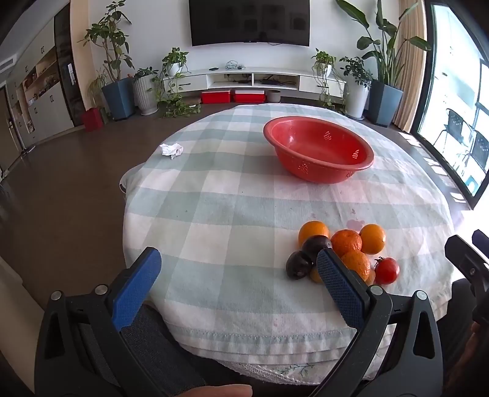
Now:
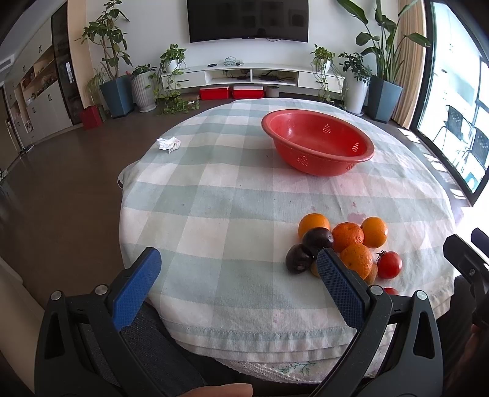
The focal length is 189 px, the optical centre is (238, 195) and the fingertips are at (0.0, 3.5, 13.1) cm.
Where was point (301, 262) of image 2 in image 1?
[301, 268]
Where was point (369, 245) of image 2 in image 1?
[367, 251]
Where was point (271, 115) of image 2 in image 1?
[272, 122]
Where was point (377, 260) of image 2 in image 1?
[375, 266]
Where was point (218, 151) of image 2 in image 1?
[220, 157]
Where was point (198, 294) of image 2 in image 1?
[201, 299]
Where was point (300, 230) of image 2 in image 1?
[300, 237]
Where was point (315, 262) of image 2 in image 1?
[314, 266]
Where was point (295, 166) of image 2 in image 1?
[296, 173]
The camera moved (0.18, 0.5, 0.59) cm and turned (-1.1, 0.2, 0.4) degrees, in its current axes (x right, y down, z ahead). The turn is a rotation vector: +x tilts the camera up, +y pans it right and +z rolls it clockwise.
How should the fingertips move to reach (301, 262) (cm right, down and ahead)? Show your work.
In image 1: (301, 268)
Lens distortion: small
Without the rotation = (301, 268) rotated by (1.1, -0.2, -0.4) degrees = (300, 263)
Disparity in x = 300 - 301 = -1 px, too small to triangulate
Estimated depth: about 16.4 cm
Right of the camera: about 6.0 cm
Down from the camera: about 6.3 cm
From the fingertips = (right, down, depth) - fingertips = (6.0, 6.3, 16.4) - (0.0, 3.5, 13.1) = (6.0, 2.8, 3.3) cm
If I closed now, would that point be between the fingertips? no
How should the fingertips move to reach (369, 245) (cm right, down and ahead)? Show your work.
In image 1: (367, 251)
Lens distortion: too large to triangulate
Estimated depth: about 17.7 cm
Right of the camera: about 15.4 cm
Down from the camera: about 5.8 cm
From the fingertips = (right, down, depth) - fingertips = (15.4, 5.8, 17.7) - (0.0, 3.5, 13.1) = (15.4, 2.3, 4.6) cm
If I closed now, would that point be between the fingertips? no
